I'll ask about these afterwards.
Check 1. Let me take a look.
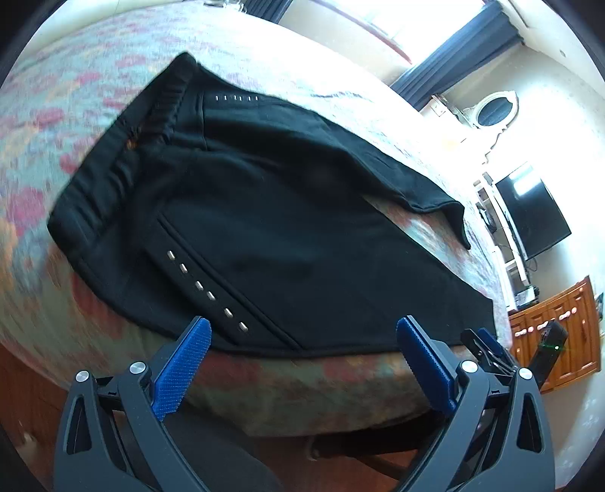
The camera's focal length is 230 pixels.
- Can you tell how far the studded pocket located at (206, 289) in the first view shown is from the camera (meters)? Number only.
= 0.176
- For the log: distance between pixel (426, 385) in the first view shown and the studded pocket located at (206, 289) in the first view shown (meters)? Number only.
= 0.166
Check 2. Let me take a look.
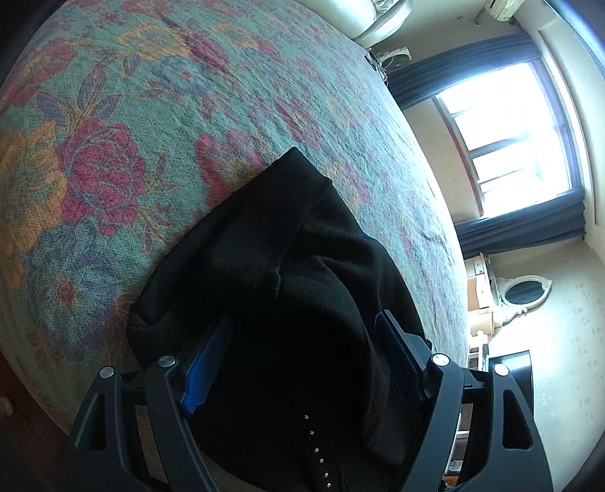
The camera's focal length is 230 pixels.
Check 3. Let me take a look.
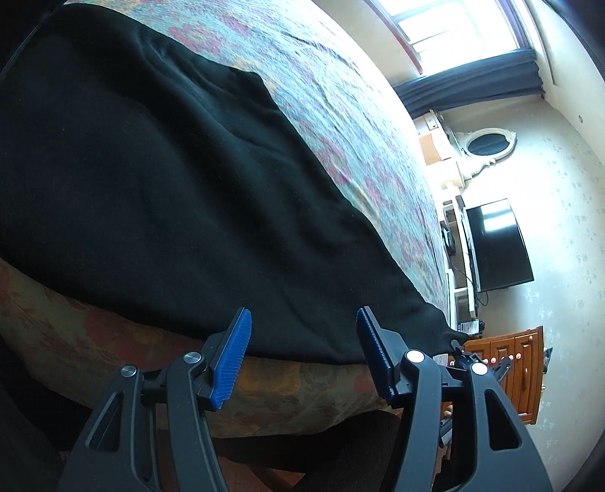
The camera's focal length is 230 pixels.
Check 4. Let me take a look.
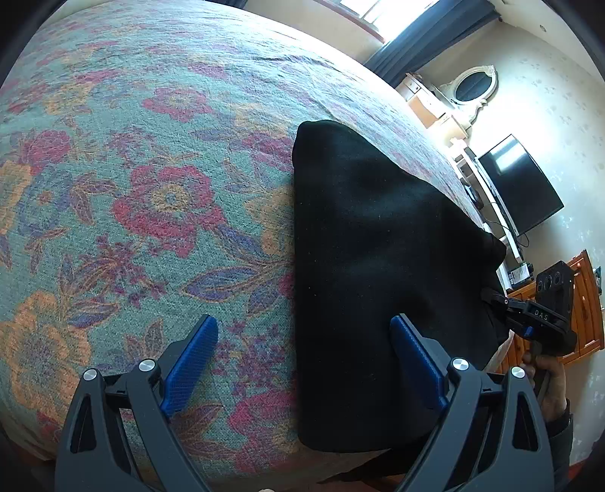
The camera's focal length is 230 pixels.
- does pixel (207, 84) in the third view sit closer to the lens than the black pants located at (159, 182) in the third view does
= no
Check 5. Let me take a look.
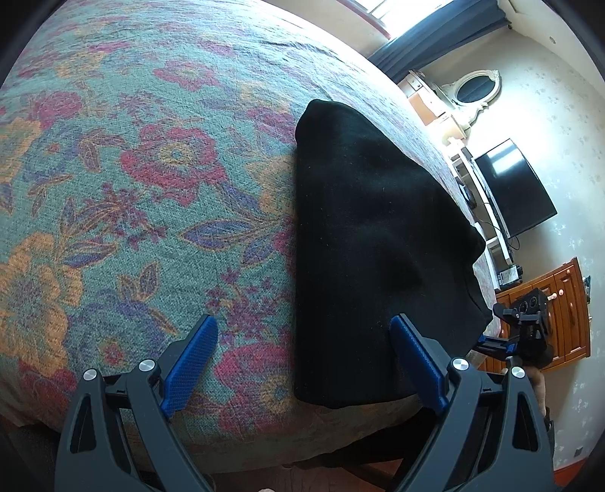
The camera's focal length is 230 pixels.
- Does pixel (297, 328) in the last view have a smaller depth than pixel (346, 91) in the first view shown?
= yes
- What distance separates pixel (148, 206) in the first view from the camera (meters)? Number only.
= 0.171
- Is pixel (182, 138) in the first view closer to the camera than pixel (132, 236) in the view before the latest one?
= no
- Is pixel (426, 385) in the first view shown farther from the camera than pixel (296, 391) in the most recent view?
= no
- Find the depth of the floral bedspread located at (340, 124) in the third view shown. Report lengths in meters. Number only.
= 0.379
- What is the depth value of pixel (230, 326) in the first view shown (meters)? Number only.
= 0.174
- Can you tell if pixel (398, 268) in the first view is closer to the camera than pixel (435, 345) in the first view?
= no
